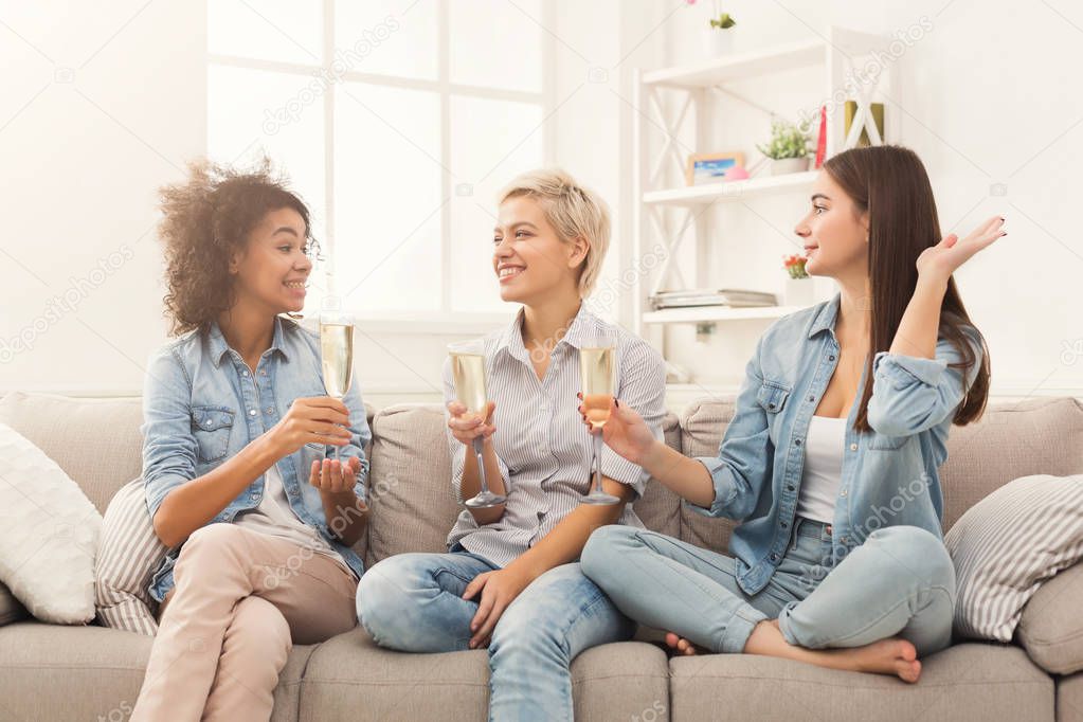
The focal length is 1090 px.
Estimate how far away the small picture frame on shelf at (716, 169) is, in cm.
396.7
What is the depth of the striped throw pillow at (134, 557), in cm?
197.9
